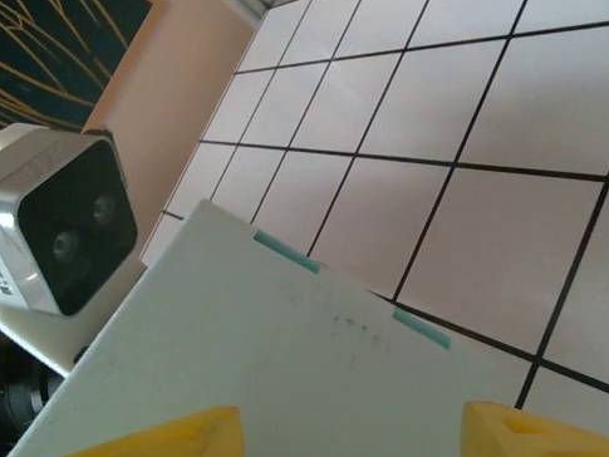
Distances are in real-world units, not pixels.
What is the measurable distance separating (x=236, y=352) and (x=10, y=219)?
0.209ft

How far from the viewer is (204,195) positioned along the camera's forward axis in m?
0.573

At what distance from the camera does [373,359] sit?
0.422ft

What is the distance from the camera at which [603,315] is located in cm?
21.9

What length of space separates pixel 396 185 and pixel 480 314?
0.123 meters

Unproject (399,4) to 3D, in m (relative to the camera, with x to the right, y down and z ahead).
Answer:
(0.087, -0.203, 0.449)

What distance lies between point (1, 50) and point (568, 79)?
0.586m

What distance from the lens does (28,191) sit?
5.04 inches

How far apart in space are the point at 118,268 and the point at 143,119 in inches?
21.31

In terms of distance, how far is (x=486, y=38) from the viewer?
1.155 feet

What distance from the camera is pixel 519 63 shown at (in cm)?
31.9

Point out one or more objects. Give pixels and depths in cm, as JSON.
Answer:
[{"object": "flat pale panel", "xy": [315, 367], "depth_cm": 12.2}]

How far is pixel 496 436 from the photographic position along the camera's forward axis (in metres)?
0.072

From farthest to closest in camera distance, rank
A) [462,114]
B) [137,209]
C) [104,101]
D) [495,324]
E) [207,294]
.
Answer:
[137,209] → [104,101] → [462,114] → [495,324] → [207,294]

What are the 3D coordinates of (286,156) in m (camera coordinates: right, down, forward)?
(-0.016, -0.068, 0.479)

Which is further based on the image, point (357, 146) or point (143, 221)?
point (143, 221)

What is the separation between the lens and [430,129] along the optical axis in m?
0.354

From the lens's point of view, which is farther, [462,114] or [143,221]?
[143,221]
